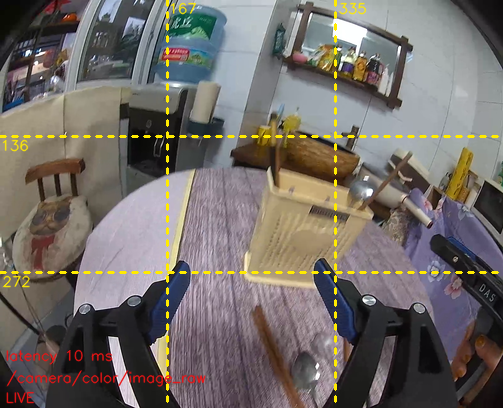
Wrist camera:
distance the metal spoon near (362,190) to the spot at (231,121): 759 mm
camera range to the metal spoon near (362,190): 254 mm
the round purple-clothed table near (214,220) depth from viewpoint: 382 mm
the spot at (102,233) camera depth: 262 mm
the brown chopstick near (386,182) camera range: 216 mm
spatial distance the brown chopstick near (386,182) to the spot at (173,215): 373 mm
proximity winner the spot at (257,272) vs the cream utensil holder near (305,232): the cream utensil holder near (305,232)
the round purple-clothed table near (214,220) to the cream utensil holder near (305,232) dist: 210 mm
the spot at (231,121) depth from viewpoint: 847 mm
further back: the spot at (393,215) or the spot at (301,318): the spot at (393,215)
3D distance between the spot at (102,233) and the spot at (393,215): 1018 mm
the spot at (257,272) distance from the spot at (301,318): 95 mm
